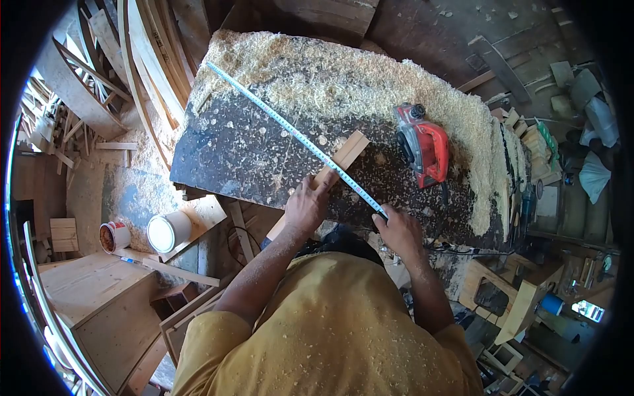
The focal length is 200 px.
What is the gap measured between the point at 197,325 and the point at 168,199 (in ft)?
3.26

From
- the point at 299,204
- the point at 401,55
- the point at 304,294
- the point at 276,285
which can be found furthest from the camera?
the point at 401,55

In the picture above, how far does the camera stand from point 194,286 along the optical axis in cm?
97.8

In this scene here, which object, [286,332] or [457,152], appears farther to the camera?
[457,152]

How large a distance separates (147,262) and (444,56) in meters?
2.09

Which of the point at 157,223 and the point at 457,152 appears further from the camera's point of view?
the point at 157,223

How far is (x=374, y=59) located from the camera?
0.56m

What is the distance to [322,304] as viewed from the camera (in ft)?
0.85

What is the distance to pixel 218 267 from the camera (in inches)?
48.37

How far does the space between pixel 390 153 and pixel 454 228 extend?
14.40 inches

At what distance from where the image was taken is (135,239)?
94.0 centimetres

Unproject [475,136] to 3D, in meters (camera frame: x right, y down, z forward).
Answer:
(0.621, -0.244, 0.583)

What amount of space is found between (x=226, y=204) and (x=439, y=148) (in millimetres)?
1222

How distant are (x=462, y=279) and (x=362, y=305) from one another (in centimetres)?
197.4

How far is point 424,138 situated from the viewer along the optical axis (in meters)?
0.50

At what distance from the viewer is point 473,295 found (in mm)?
1326

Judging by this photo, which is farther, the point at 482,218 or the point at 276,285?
the point at 482,218

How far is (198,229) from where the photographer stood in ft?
3.20

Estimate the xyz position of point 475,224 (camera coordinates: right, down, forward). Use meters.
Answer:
(0.610, 0.097, 0.599)

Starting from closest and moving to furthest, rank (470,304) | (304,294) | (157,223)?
(304,294) → (157,223) → (470,304)

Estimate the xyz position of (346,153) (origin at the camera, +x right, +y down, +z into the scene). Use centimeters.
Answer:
(6.9, -10.7, 46.3)

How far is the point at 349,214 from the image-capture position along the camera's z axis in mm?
589

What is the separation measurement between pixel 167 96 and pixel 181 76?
0.388 ft
